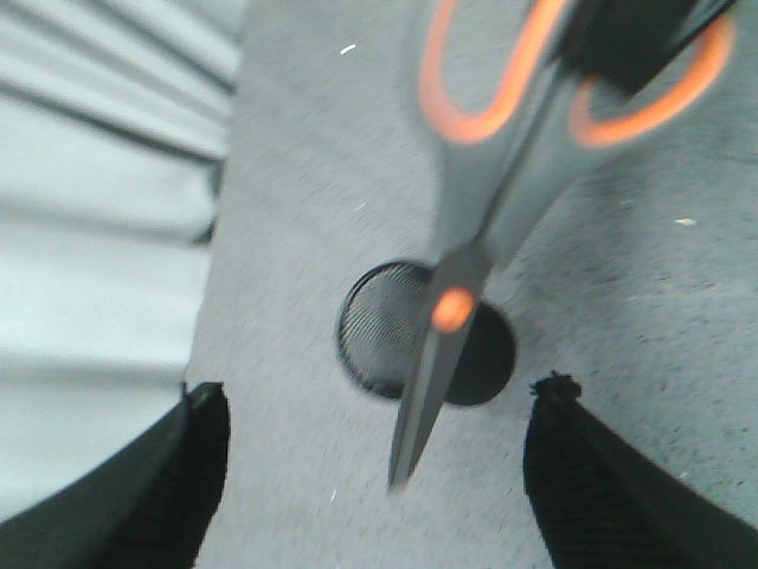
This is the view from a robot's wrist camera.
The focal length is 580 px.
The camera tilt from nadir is 36 degrees.
